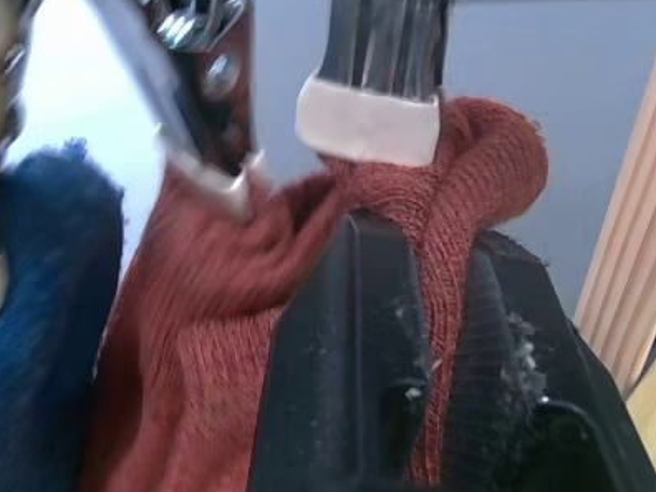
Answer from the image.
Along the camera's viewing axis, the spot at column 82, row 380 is 12.6 centimeters out.
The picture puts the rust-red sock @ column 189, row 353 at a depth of 10.5 centimeters.
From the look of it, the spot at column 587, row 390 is 6.5 centimeters from the camera.
